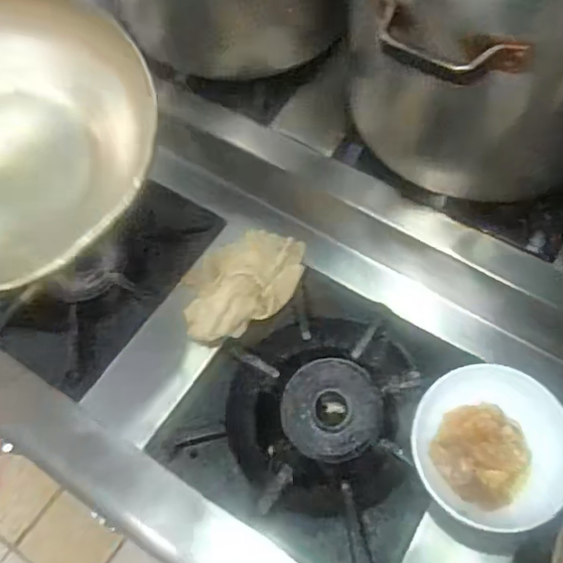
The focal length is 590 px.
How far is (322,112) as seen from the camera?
0.751 m

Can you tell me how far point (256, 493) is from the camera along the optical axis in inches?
26.14

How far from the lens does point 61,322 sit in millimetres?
775

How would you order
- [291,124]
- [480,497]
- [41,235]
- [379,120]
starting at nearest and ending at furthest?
[41,235]
[480,497]
[379,120]
[291,124]

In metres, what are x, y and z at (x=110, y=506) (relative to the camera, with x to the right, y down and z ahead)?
(-0.194, 0.258, 0.708)

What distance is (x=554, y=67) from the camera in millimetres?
547

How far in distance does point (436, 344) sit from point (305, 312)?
17.0cm

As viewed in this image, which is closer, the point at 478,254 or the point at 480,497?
the point at 480,497

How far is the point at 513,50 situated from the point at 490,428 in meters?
0.402

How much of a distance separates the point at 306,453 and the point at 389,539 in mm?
144

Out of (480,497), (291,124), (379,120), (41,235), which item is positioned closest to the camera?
(41,235)

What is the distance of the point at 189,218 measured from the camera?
827mm

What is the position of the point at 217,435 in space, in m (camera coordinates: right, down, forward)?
(-0.070, 0.175, 0.690)

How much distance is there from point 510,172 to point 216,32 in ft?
1.379

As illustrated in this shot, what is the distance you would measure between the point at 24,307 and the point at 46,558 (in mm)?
874

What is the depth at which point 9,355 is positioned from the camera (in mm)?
734

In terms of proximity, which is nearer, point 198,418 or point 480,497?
point 480,497

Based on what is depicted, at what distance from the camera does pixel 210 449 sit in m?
0.688

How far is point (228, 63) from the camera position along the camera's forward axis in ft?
2.582

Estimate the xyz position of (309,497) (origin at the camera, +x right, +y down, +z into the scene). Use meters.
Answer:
(0.033, 0.235, 0.652)

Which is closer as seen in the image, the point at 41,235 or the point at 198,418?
the point at 41,235

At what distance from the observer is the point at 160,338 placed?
0.764 m

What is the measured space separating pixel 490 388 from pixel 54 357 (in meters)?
0.525
